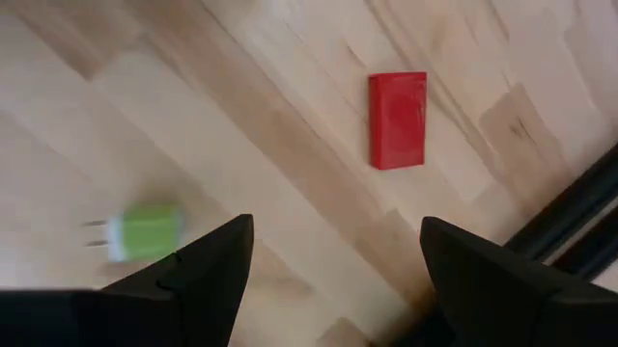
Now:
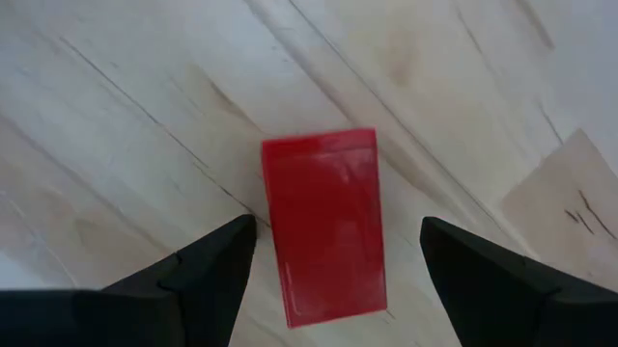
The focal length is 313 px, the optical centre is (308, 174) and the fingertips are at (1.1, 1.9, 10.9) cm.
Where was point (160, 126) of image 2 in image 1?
[319, 64]
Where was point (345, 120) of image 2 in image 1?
[404, 66]
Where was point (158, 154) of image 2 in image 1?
[316, 78]
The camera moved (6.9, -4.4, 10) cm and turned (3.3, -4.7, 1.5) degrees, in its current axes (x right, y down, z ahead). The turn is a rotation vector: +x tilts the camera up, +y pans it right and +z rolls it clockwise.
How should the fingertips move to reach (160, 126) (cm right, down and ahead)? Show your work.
Same point in image 1: (319, 64)
Lens distortion: small
With the camera's turn undone = (319, 64) rotated by (-3.3, 4.7, -1.5) degrees = (342, 83)
Parallax in x = 342 − 160 = 182 px
Pixels from centre = 342 − 308 = 34 px
Depth = (focal length × move right − pixels from centre × move ahead) / parallax = (313 × 6.9 − 34 × 10) / 182 = (2159.7 − 340) / 182 = 1819.7 / 182 = 10.0 cm
Right of the camera = (x − centre x) × depth / focal length = (160 − 308) × 10.0 / 313 = -4.7 cm
Down from the camera = (y − centre y) × depth / focal length = (126 − 174) × 10.0 / 313 = -1.5 cm
Offset = (right, down, depth) − fingertips = (-4.7, -1.5, 10.0) − (1.1, 1.9, 10.9) = (-5.8, -3.4, -0.9) cm
Is that point where the fingertips would close? no
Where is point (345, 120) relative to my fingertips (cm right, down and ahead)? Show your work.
Same point in image 1: (404, 66)
Lens distortion: small
With the camera's turn undone = (404, 66) rotated by (-3.3, 4.7, -1.5) degrees = (428, 80)
Parallax in x = 428 − 345 = 83 px
Pixels from centre = 428 − 308 = 120 px
Depth = (focal length × move right − pixels from centre × move ahead) / parallax = (313 × 6.9 − 120 × 10) / 83 = (2159.7 − 1200) / 83 = 959.7 / 83 = 11.6 cm
Right of the camera = (x − centre x) × depth / focal length = (345 − 308) × 11.6 / 313 = 1.4 cm
Down from the camera = (y − centre y) × depth / focal length = (120 − 174) × 11.6 / 313 = -2.0 cm
Offset = (right, down, depth) − fingertips = (1.4, -2.0, 11.6) − (1.1, 1.9, 10.9) = (0.3, -3.9, 0.7) cm
Is that point where the fingertips would close? no
